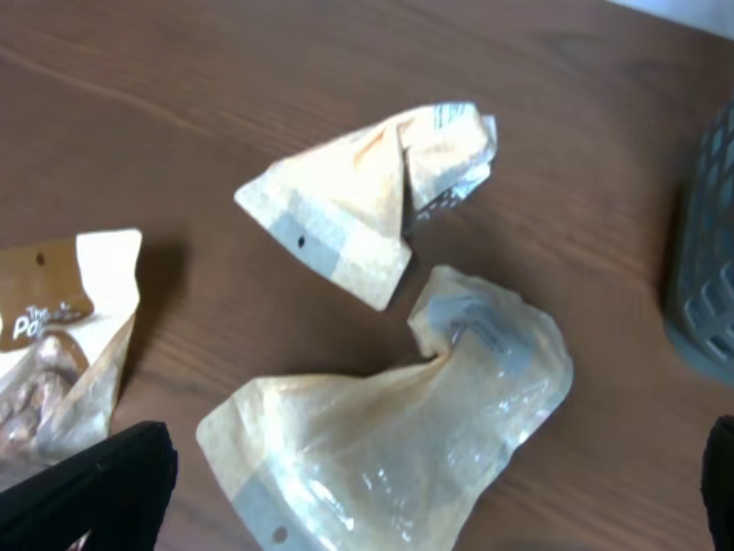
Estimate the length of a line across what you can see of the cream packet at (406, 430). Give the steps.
Real size ≈ 21.2 cm
Opposite edges: (249, 527), (561, 336)
Size in the image = sqrt((561 - 249)^2 + (527 - 336)^2) = 366 px
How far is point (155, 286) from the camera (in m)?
0.339
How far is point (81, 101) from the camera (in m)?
0.408
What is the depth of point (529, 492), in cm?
29.9
